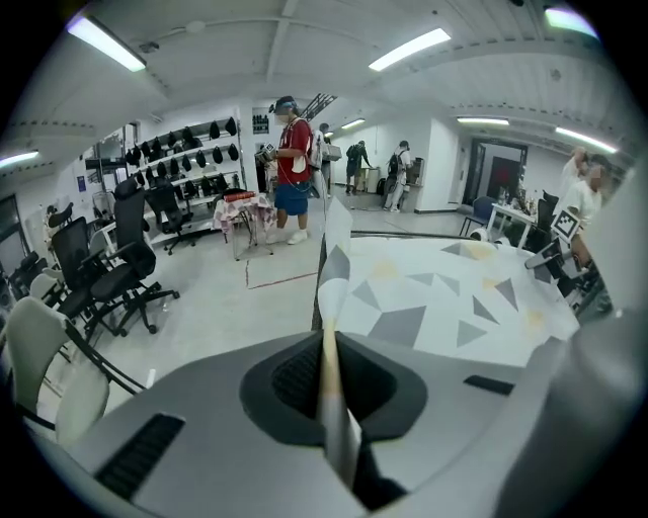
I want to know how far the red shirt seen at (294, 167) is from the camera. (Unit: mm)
1392 millimetres, roughly.
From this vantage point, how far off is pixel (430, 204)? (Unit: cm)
349.8 centimetres or so.
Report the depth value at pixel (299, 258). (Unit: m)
Around 1.660 metres.
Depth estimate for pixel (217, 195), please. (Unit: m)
2.040 metres.
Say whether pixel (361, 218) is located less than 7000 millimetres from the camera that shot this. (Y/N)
Y
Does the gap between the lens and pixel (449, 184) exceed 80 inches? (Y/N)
Y
